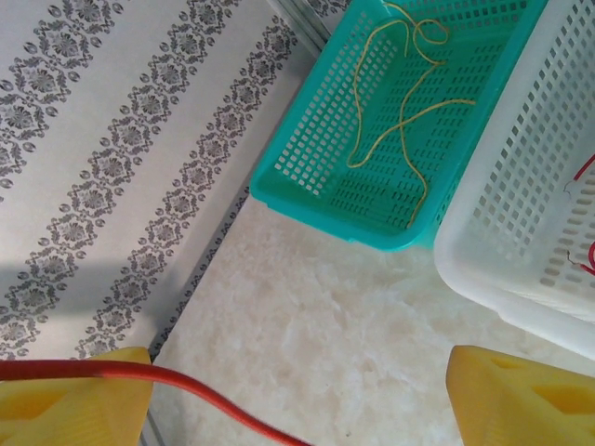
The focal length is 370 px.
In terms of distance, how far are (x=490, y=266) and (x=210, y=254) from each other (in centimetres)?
55.8

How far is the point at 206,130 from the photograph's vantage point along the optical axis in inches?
26.14

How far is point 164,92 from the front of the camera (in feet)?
1.97

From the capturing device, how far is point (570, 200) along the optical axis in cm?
31.1

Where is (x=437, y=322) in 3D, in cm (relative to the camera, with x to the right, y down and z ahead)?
(13.5, 9.3, 35.2)

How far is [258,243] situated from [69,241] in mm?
302

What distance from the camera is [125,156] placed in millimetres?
594

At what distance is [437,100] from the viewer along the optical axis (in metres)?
0.46

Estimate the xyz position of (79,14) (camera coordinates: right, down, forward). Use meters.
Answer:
(-0.305, -0.297, 0.505)

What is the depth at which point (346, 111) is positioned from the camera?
0.51m

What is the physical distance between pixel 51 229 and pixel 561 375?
65.0 centimetres

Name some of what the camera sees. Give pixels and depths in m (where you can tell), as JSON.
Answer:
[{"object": "yellow cable", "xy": [357, 101]}, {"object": "white basket", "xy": [521, 232], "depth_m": 0.304}]

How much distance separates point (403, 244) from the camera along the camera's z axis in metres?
0.29

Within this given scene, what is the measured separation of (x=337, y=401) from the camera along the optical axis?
38.5 cm

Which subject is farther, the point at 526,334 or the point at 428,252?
the point at 428,252

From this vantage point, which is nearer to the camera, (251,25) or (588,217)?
(588,217)

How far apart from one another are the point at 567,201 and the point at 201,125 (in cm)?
55.4

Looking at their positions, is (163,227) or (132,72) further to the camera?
(163,227)
